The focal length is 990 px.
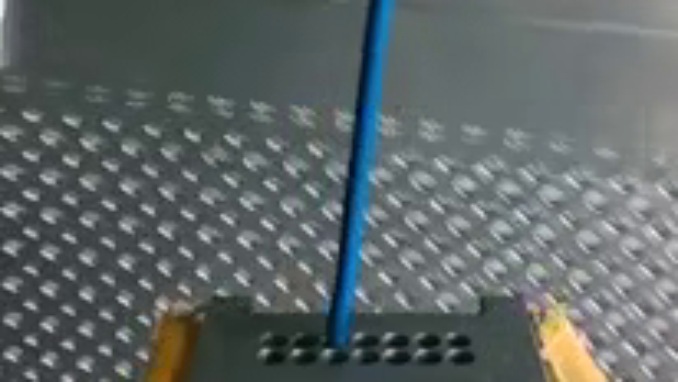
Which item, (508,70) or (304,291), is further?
(304,291)

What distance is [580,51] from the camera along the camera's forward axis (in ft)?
1.43

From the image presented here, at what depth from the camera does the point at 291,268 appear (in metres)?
0.48

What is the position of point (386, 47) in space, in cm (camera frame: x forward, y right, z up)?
(44.4, 2.1, 6.4)

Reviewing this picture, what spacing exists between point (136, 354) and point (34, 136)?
0.399 ft

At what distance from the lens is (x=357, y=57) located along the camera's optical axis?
45.6cm

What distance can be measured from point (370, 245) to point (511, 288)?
0.232ft

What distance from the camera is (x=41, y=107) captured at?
47.8cm

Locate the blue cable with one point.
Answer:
(370, 120)

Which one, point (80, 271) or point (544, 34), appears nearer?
point (544, 34)

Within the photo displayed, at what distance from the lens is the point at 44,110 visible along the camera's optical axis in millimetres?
478

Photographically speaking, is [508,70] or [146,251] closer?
[508,70]

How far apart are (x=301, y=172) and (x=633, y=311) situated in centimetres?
17.0

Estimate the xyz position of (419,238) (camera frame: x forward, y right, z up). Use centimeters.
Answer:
(47.0, 3.8, -2.3)

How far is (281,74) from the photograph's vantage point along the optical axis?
1.498ft

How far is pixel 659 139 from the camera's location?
17.36 inches

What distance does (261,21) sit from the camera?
451mm
